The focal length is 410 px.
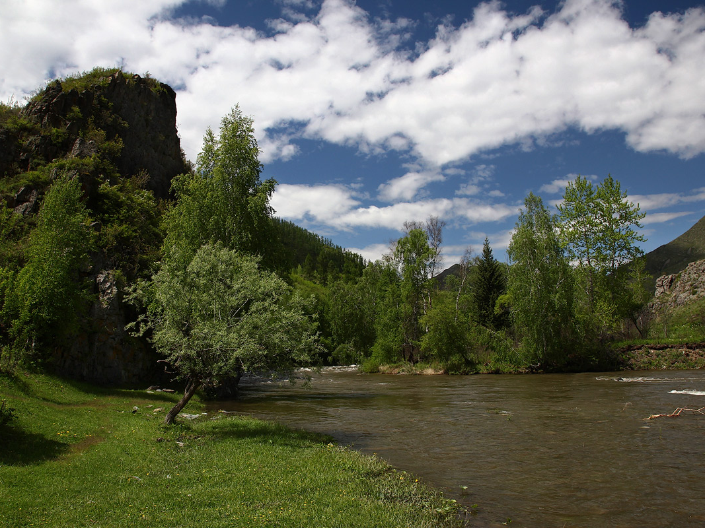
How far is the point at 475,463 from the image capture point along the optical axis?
13255 mm

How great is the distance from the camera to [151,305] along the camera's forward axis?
73.7 ft

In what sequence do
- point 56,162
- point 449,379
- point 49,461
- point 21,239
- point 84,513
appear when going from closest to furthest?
point 84,513, point 49,461, point 21,239, point 56,162, point 449,379

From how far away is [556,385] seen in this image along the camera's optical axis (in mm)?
32809

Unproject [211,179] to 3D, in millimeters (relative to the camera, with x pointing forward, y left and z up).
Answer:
(32627, 11314, 6762)

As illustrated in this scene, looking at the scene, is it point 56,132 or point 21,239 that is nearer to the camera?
point 21,239

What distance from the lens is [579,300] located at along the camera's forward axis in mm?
46757

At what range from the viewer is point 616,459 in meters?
13.1

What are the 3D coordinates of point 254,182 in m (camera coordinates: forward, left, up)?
(33.28, 8.00, 6.67)

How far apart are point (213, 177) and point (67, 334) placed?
15230mm

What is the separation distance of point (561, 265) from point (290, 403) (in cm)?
3313

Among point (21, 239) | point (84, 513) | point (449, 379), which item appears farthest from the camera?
point (449, 379)

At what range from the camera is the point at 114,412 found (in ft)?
59.6

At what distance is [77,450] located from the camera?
463 inches

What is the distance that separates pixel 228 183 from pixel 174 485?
85.3 ft

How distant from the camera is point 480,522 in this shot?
29.5 ft

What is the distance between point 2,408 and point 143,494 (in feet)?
22.9

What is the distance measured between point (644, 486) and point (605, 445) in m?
3.98

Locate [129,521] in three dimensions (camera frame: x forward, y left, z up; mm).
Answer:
(7670, 4224, -4897)

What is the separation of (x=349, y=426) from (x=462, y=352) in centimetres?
3225

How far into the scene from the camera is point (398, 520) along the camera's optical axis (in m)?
8.23

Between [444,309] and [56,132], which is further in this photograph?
[444,309]

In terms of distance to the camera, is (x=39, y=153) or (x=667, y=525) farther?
(x=39, y=153)
